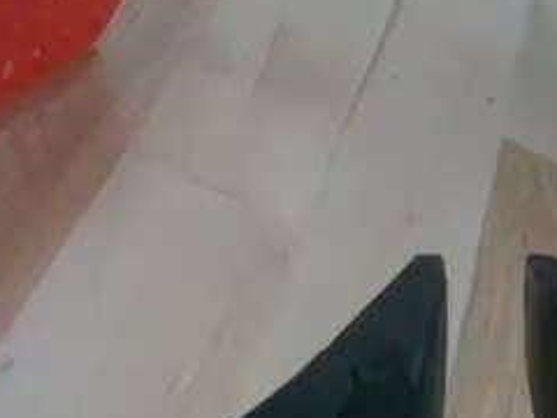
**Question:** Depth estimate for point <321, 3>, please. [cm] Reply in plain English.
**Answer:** I'd estimate 21.7 cm.

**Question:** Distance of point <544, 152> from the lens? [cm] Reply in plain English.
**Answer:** 21.1 cm.

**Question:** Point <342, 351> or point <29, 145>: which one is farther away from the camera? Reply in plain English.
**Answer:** The farther one is point <29, 145>.

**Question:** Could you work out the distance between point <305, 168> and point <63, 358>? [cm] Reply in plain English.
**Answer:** It's about 6.9 cm.

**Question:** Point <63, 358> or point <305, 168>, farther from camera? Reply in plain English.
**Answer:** Looks like point <305, 168>.

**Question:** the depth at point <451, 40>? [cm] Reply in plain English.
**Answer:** Roughly 22.4 cm from the viewpoint.

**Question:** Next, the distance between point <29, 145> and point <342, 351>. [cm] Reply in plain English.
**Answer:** 11.9 cm or so.

